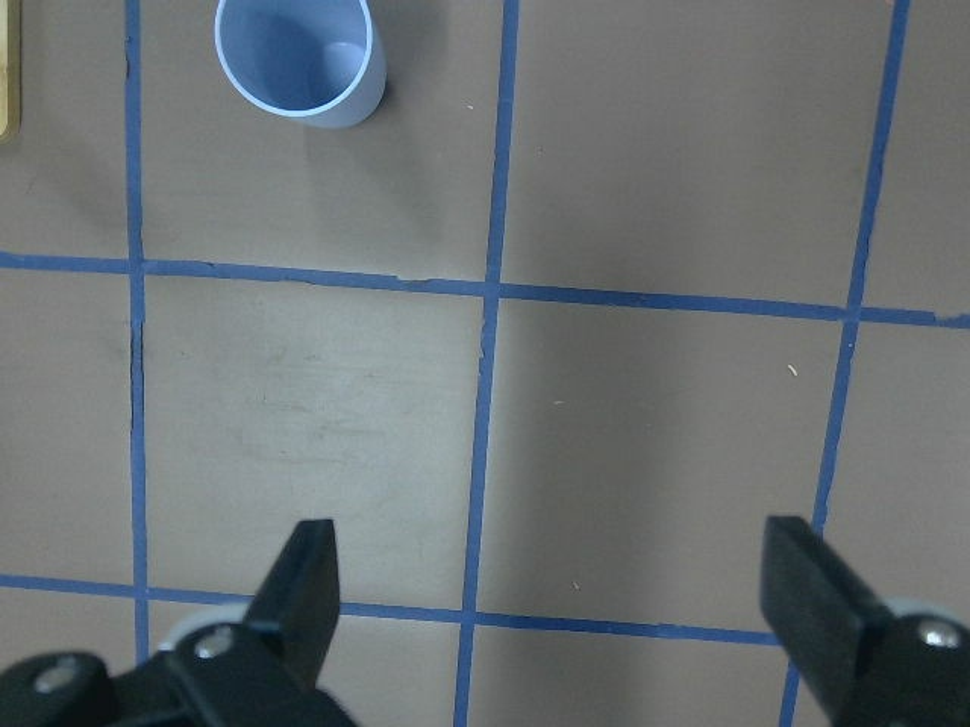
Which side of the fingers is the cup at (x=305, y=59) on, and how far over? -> 13.9 centimeters to the left
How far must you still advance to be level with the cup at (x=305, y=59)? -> About 32.0 centimeters
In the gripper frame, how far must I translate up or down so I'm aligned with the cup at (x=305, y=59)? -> 16.4 centimeters up
